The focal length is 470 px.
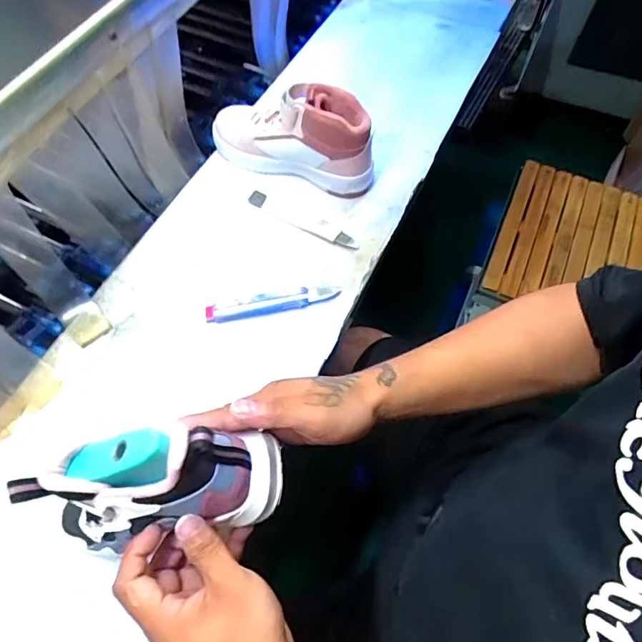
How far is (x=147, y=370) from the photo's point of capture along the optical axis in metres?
0.552

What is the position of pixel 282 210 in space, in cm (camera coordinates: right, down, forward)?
(-5.3, -15.2, 64.8)

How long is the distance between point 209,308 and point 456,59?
25.79 inches

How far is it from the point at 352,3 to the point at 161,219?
1.819 feet

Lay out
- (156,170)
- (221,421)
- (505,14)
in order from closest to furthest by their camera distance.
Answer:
(221,421), (156,170), (505,14)

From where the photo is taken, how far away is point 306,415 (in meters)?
0.343

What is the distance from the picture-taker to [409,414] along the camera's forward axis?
1.328 feet

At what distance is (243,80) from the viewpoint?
85.1 cm

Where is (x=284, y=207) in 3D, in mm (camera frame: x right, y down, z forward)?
(-50, -157, 650)

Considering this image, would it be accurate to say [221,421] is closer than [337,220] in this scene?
Yes

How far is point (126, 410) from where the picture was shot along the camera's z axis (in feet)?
1.752

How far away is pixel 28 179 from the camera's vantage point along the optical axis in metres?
0.454

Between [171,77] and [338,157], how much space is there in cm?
22.7

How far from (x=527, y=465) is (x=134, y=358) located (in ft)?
1.414

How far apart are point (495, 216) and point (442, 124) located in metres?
0.791

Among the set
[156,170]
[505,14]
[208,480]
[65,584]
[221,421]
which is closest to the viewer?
[208,480]

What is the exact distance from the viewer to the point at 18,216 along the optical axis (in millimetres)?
453

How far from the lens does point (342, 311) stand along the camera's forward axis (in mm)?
582

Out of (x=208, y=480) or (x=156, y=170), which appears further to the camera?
(x=156, y=170)

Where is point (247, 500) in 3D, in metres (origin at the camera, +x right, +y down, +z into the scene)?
(-0.058, 0.141, 0.369)

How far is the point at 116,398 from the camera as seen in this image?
1.758ft

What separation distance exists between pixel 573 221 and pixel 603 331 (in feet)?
2.262

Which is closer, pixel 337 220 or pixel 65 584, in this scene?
pixel 65 584
